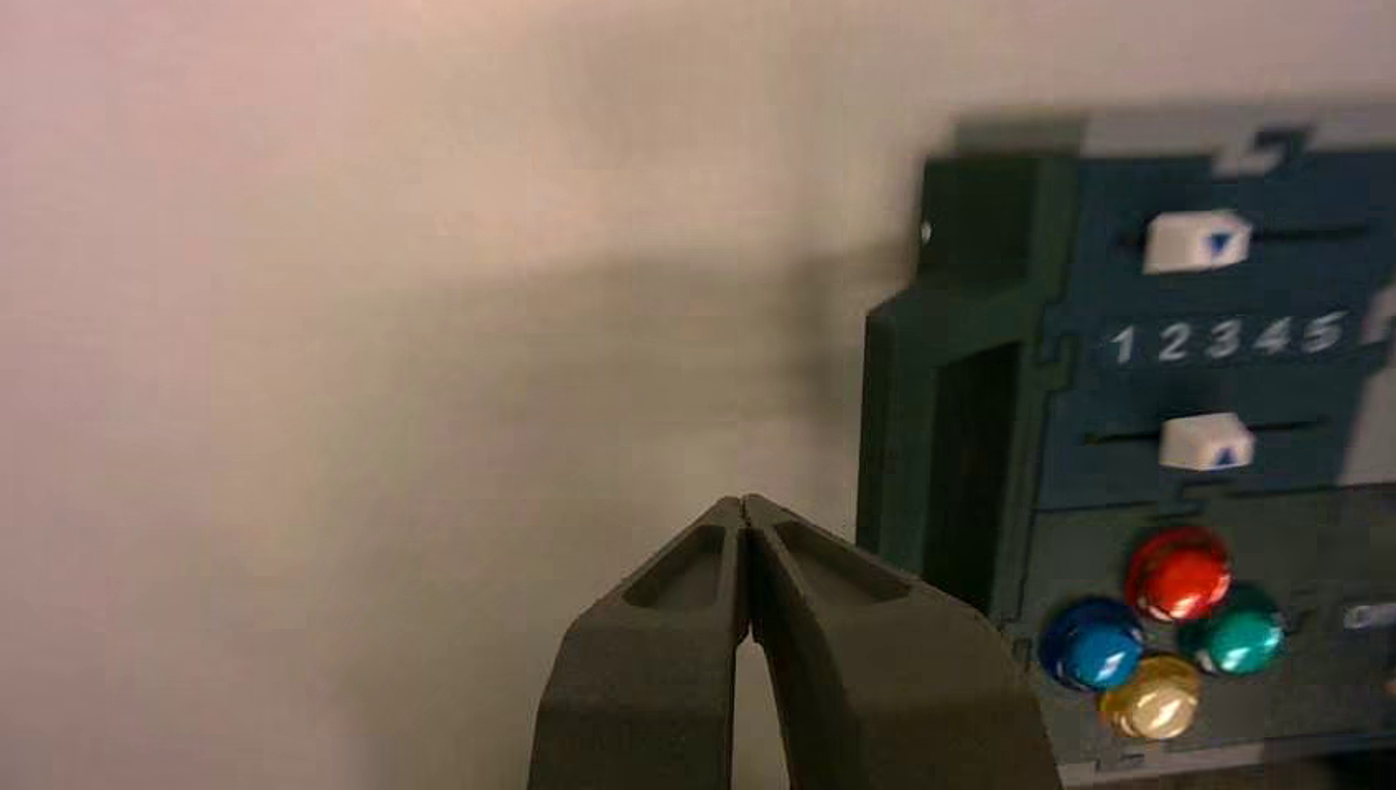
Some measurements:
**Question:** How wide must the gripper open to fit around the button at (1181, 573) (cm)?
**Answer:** The button at (1181, 573): about 3.2 cm.

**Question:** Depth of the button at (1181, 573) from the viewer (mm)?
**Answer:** Looks like 219 mm.

